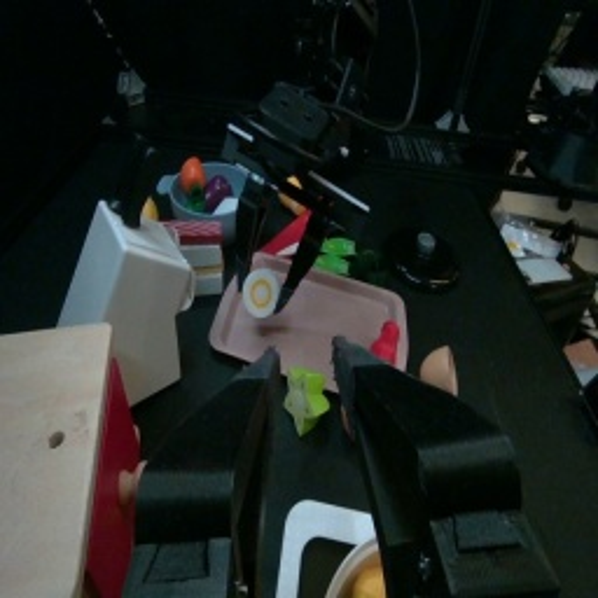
1. Depth estimate for the spot at pixel [466, 466], please.
1: 0.104 m 2: 0.072 m
2
2. What's the 3D distance the spot at pixel [454, 496] to the spot at pixel [145, 510]?
1: 0.059 m 2: 0.032 m
1
3. Quick one: depth of the spot at pixel [400, 566]?
1: 0.214 m 2: 0.099 m
2
4. Distance, the spot at pixel [400, 566] to the spot at pixel [204, 503]?
1: 0.060 m 2: 0.040 m
1
5. What's the depth to the spot at pixel [454, 496]?
1: 0.115 m 2: 0.186 m 3: 0.301 m 4: 0.071 m
4
6. So how far away from us is the spot at pixel [188, 547] in this picture?
1: 0.069 m 2: 0.037 m
1
